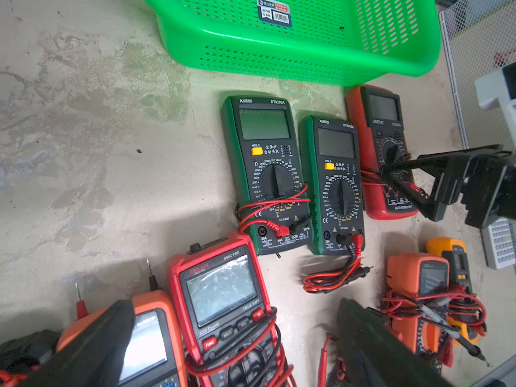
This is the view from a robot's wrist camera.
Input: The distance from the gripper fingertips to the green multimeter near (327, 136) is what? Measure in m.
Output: 0.247 m.
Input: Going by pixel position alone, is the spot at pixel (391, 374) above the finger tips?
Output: No.
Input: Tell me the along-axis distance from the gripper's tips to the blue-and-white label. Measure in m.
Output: 0.304 m.
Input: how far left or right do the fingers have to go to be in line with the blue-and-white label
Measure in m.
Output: Right by 0.043 m.
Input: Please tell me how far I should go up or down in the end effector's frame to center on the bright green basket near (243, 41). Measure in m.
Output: Up by 0.110 m.
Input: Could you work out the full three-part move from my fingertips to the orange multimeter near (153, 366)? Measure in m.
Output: Left by 0.065 m, down by 0.100 m and forward by 0.028 m.
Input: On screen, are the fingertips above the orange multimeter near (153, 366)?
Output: Yes.
